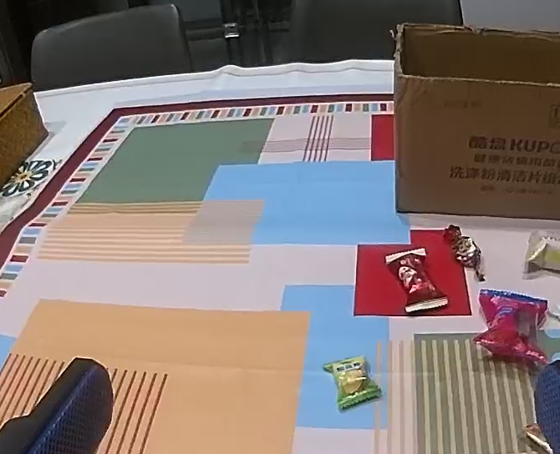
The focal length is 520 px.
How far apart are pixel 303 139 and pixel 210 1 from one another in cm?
126.3

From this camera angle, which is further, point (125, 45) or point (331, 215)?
point (125, 45)

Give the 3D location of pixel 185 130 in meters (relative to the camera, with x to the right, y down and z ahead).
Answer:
(-0.137, -0.138, 0.724)

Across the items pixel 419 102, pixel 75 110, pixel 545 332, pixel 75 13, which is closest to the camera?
pixel 545 332

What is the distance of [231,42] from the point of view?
175.8 centimetres

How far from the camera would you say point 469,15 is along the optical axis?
1429 millimetres

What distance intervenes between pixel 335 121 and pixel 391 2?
1.683ft

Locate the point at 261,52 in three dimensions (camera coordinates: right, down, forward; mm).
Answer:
(-74, -628, 1780)

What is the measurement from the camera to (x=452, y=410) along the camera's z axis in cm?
32.9

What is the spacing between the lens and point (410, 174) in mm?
474

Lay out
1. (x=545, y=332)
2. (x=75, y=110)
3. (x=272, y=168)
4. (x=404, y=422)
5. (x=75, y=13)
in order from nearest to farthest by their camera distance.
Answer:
(x=404, y=422)
(x=545, y=332)
(x=272, y=168)
(x=75, y=110)
(x=75, y=13)

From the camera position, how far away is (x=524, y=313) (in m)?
0.35

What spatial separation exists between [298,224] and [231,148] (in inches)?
7.62

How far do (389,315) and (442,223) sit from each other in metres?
0.13

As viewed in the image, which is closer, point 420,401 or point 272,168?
point 420,401

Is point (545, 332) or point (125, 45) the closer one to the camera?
point (545, 332)

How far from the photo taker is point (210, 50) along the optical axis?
180.5 centimetres

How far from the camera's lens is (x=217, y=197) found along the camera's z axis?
576mm

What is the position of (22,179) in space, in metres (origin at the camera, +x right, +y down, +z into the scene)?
(-0.378, -0.068, 0.687)

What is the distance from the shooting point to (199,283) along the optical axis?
46.8 cm

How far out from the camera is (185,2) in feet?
5.56

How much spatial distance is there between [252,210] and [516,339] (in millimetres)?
305

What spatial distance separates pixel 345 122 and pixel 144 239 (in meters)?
0.32
